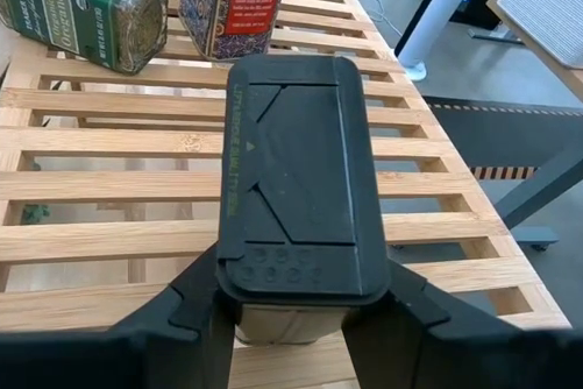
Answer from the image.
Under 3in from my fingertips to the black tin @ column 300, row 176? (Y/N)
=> Y
